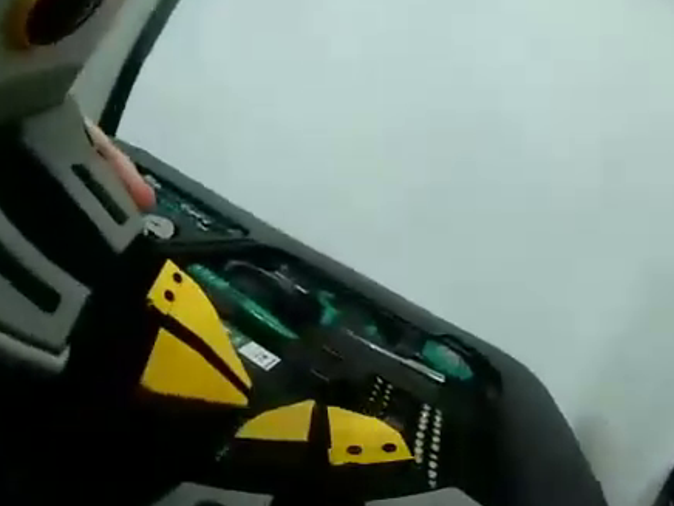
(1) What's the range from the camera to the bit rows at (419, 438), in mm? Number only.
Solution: 157
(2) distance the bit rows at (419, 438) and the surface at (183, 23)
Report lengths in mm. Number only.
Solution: 1034
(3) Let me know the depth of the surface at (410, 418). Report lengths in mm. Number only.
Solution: 173
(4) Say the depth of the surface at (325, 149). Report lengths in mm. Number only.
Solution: 599
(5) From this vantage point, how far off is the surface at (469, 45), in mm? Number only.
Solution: 501
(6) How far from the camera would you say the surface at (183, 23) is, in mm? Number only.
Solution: 681
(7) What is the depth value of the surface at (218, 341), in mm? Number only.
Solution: 105
